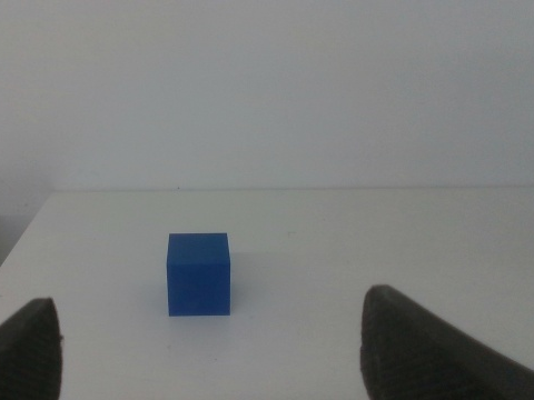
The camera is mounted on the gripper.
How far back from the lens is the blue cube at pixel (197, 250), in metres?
0.417
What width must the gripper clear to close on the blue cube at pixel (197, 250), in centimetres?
5.0
